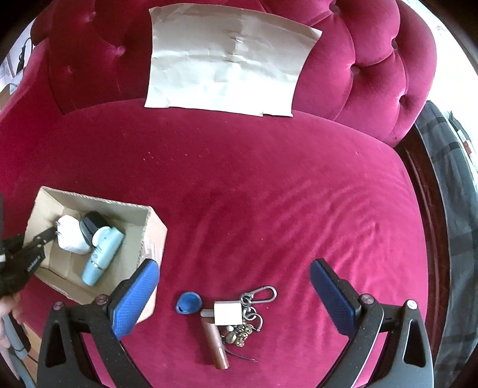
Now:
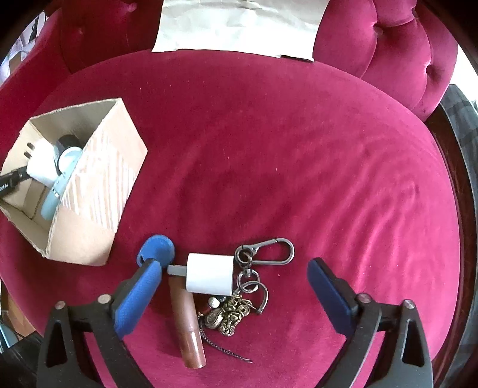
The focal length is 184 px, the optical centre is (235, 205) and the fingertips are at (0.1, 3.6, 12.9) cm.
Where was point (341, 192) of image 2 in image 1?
[308, 246]
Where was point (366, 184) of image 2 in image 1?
[329, 236]
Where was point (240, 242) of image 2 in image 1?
[242, 291]
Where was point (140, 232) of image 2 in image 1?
[174, 290]
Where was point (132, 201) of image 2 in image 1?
[163, 270]
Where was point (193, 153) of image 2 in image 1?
[202, 231]
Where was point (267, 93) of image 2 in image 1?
[253, 167]
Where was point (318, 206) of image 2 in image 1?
[292, 260]
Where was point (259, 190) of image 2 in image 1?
[251, 255]
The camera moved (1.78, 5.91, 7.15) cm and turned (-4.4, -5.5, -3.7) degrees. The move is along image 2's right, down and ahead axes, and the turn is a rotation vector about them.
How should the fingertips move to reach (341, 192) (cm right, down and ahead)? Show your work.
Match in image 1: (308, 246)
Lens distortion: too large to triangulate
Depth by eye ≈ 15.3 cm
Right of the camera ≈ 9.9 cm
Down from the camera ≈ -1.3 cm
From the fingertips = (right, down, depth) - fingertips = (9.9, -1.3, 15.3) - (0.1, 3.6, 12.9) = (9.8, -4.9, 2.4) cm
Would the fingertips close on that exact spot? no
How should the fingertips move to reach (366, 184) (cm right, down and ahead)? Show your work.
Match in image 1: (329, 236)
Lens distortion: too large to triangulate
Depth by eye ≈ 15.7 cm
Right of the camera ≈ 13.7 cm
Down from the camera ≈ -2.2 cm
From the fingertips = (right, down, depth) - fingertips = (13.7, -2.2, 15.7) - (0.1, 3.6, 12.9) = (13.6, -5.8, 2.8) cm
Would the fingertips close on that exact spot? no
